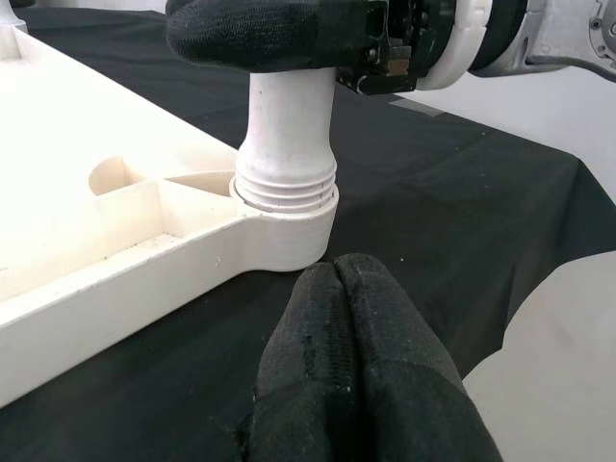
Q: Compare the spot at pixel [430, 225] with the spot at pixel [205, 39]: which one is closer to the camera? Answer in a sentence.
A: That's the spot at pixel [205, 39].
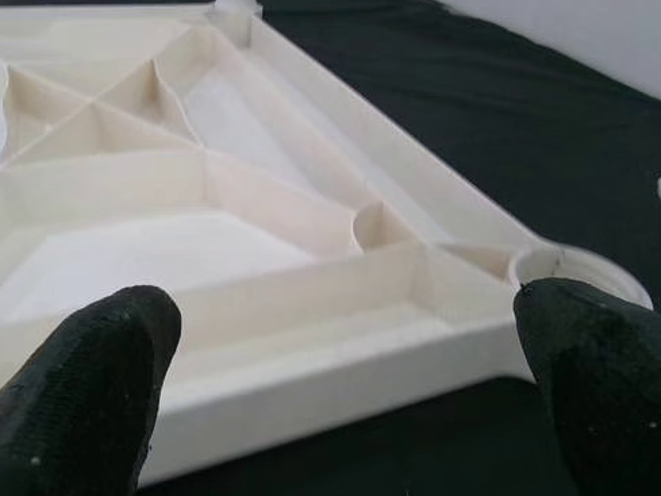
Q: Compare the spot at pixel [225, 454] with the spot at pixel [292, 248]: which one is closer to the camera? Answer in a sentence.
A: That's the spot at pixel [225, 454].
